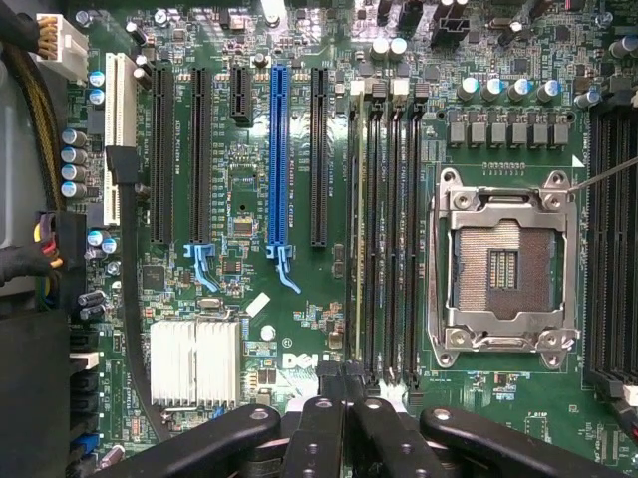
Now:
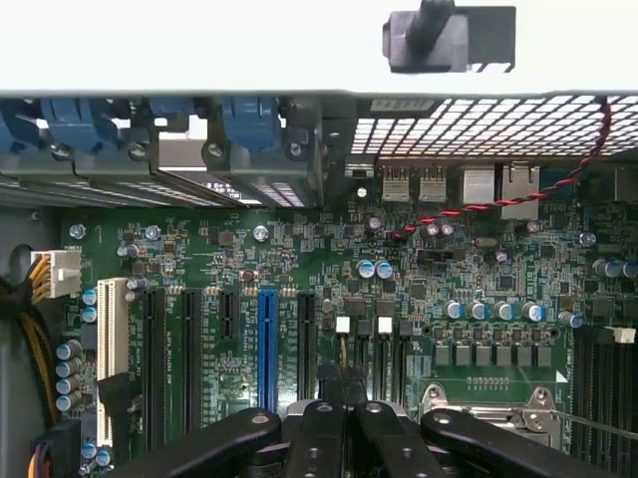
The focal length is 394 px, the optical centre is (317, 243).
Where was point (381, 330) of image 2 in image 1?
[396, 92]
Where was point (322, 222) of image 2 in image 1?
[334, 7]
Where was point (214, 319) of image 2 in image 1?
[225, 106]
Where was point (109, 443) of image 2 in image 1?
[116, 222]
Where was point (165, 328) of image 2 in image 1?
[174, 117]
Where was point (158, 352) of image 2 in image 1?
[166, 138]
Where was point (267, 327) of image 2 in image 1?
[280, 103]
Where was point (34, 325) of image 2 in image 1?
[38, 92]
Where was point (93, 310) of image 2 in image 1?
[100, 91]
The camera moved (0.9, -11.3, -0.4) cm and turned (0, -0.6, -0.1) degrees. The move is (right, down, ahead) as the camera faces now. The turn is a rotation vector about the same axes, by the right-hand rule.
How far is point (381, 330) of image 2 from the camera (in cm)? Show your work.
In image 1: (396, 92)
Lens distortion: small
With the camera's turn undone = (396, 92) rotated by (0, 0.6, 0.1) degrees = (401, 92)
Parallax in y = 92 − 330 = -238 px
Pixels from centre = 92 − 243 = -151 px
Depth = (focal length × move down − pixels from centre × move ahead) / parallax = (394 × (-11.3) − (-151) × (-0.4)) / (-238) = (-4452.2 − 60.4) / (-238) = -4512.6 / (-238) = 19.0 cm
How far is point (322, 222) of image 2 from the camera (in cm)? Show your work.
In image 1: (334, 7)
Lens distortion: small
With the camera's turn undone = (334, 7) rotated by (0, 0.6, 0.1) degrees = (339, 7)
Parallax in y = 7 − 222 = -215 px
Pixels from centre = 7 − 243 = -236 px
Depth = (focal length × move down − pixels from centre × move ahead) / parallax = (394 × (-11.3) − (-236) × (-0.4)) / (-215) = (-4452.2 − 94.4) / (-215) = -4546.6 / (-215) = 21.1 cm
